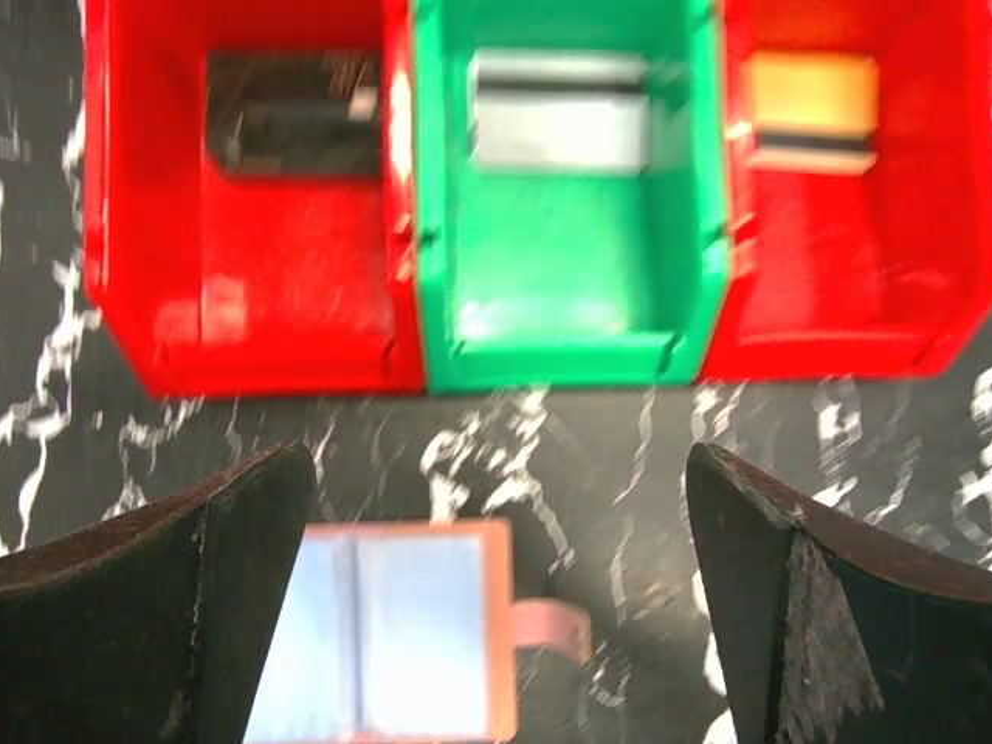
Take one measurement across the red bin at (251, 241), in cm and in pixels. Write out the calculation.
Physical size ~ 11.9 cm
Edge pixels: (83, 198), (411, 193)
Apparent size = sqrt((411 - 83)**2 + (198 - 193)**2) = 328 px
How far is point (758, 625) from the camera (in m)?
0.105
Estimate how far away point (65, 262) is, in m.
0.318
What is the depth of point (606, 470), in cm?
33.4
